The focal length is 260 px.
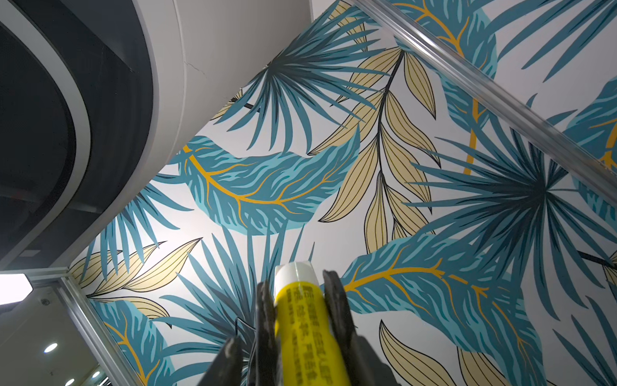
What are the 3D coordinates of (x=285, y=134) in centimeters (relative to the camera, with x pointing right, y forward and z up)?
(-5.9, 63.9, 13.2)

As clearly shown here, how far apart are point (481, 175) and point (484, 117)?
0.132 m

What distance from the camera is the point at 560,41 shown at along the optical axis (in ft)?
1.611

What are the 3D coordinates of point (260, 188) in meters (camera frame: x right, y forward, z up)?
(-0.116, 0.616, 0.009)

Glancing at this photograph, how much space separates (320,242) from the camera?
1.941ft

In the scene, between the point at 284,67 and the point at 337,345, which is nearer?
the point at 337,345

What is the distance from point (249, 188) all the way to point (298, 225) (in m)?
0.145

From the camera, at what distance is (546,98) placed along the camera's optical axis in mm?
572

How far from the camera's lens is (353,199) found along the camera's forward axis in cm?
60.9

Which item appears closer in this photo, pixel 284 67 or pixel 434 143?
pixel 434 143

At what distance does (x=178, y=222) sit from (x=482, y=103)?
768mm

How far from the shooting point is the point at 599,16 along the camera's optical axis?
0.436 metres

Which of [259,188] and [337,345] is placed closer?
[337,345]

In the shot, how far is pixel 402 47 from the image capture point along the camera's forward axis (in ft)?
2.243

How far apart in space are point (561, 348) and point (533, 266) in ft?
0.493

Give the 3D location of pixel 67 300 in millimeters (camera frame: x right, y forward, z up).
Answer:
(-559, 566, -232)

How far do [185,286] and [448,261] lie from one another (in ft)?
1.934

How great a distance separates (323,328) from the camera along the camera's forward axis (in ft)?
0.297

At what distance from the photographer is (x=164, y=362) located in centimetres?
55.8

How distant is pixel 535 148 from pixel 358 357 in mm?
750

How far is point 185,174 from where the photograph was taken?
628mm
